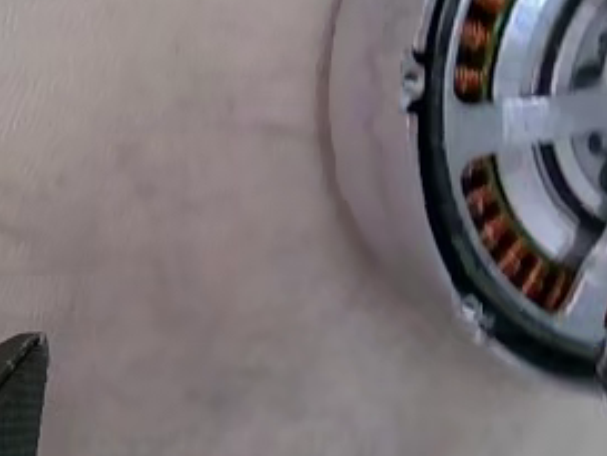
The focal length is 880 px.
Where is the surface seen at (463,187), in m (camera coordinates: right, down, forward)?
(0.023, -0.006, 0.129)

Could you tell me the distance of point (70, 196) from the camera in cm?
11.7

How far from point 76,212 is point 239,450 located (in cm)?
4.8

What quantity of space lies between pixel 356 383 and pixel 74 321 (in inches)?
1.96

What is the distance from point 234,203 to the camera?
5.08 inches

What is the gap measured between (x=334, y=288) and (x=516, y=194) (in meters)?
0.031

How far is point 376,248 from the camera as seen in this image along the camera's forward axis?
0.456 feet

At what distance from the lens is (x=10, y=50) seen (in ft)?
0.365

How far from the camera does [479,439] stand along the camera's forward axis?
0.525 feet

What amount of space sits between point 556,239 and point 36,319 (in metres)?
0.077

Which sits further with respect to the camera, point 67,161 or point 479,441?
point 479,441

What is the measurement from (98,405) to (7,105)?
4.4 centimetres

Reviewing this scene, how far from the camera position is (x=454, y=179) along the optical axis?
0.405 ft

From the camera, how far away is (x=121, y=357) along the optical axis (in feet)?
0.410

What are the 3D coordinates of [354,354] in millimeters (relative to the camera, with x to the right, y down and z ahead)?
(8, 21, 145)

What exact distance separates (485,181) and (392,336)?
0.033 metres

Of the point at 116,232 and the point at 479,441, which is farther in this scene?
the point at 479,441

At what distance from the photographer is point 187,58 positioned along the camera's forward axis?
12.2 cm

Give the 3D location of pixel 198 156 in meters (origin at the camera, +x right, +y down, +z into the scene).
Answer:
(-0.015, -0.010, 0.125)

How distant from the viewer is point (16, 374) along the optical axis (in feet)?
0.295
